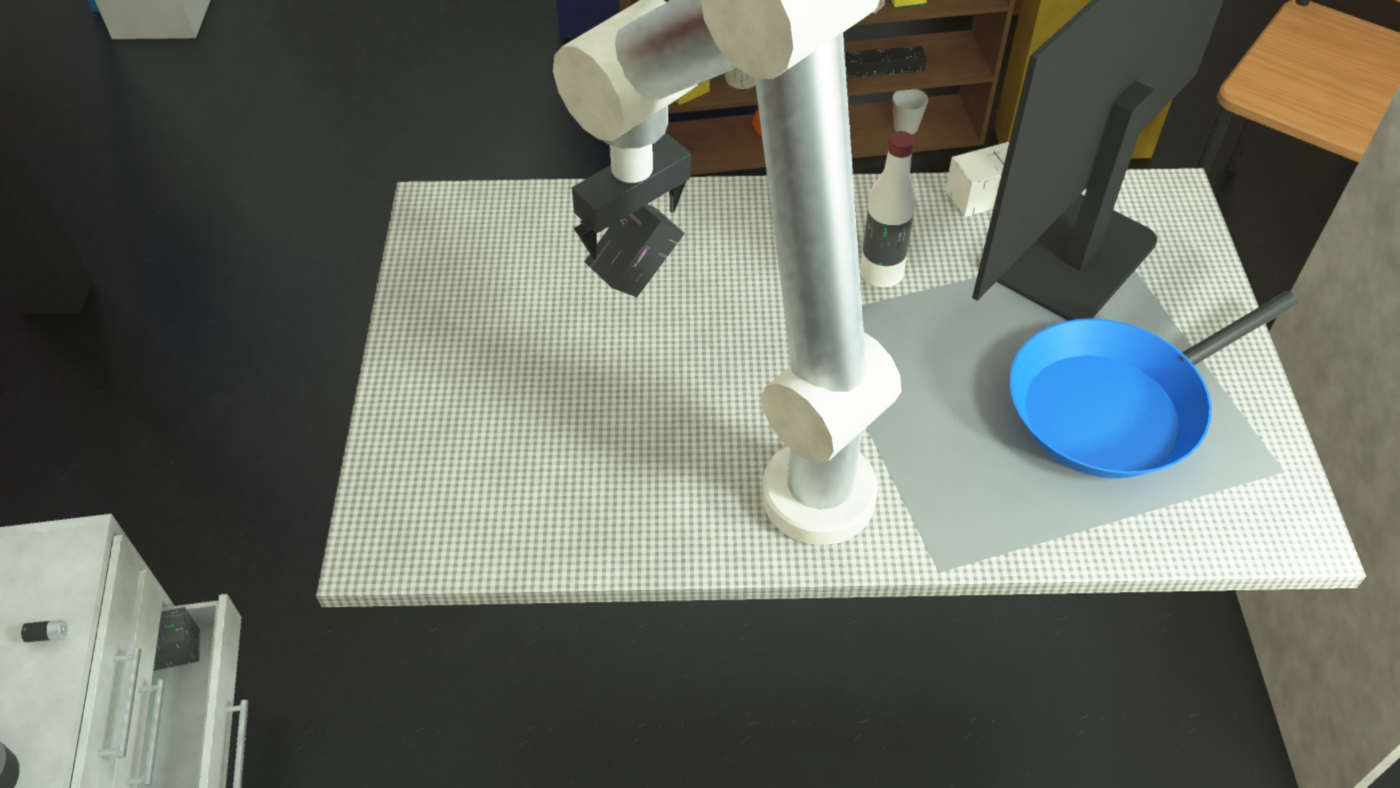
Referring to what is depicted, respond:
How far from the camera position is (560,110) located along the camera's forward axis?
3162 millimetres

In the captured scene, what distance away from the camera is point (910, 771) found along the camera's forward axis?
2.09m

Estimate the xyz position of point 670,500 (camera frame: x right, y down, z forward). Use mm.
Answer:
(-35, 126, 1478)

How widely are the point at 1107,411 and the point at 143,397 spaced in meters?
1.96

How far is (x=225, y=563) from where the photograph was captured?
2.35 m

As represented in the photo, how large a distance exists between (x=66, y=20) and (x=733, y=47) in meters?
3.06

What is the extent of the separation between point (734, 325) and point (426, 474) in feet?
1.45

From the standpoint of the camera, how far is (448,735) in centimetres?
213.2

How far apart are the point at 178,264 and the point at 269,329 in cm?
31.8

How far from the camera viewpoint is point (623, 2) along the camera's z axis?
266.7 cm

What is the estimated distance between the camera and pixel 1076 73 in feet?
4.36

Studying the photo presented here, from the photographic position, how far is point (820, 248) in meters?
1.14

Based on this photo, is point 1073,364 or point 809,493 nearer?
point 809,493

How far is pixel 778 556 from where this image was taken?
1430 mm

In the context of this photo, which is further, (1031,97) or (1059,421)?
(1059,421)

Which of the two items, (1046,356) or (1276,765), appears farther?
(1276,765)

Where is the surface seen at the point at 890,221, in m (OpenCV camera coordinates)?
(0.243, -0.220, 1.596)

